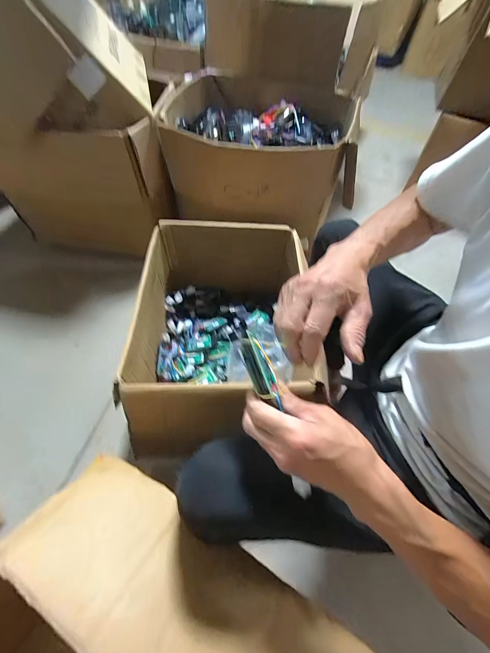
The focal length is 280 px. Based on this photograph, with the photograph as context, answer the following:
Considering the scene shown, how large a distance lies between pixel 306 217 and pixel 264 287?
31.0 cm

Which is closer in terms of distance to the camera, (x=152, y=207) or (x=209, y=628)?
(x=209, y=628)

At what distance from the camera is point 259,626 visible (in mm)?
383

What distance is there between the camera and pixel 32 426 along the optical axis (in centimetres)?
94.0

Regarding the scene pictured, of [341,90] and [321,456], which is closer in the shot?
[321,456]

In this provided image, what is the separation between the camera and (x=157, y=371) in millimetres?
829

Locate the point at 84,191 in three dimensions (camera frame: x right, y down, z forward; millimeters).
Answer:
(-603, -506, 1035)

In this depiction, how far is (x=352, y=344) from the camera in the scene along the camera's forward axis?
281 millimetres

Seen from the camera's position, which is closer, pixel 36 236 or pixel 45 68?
pixel 45 68

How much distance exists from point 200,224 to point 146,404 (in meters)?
0.54

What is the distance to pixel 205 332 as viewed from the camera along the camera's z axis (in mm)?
909

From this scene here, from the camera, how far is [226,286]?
3.615ft

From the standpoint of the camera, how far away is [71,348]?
1.10 m

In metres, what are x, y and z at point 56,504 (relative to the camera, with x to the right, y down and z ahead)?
(-0.300, 0.284, 0.439)

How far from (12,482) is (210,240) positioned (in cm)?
93.2

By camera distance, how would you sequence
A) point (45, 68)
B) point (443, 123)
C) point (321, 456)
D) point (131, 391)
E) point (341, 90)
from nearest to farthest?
point (321, 456), point (131, 391), point (45, 68), point (341, 90), point (443, 123)

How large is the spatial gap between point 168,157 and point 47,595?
1.11 meters

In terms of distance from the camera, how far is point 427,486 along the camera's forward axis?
0.38 metres

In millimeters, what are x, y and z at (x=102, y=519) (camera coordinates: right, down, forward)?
(-227, 308, 438)

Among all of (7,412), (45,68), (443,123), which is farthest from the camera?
(443,123)

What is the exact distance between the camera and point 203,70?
40.76 inches

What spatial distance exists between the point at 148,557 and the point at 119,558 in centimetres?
4.1

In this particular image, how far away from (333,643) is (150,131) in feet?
3.98
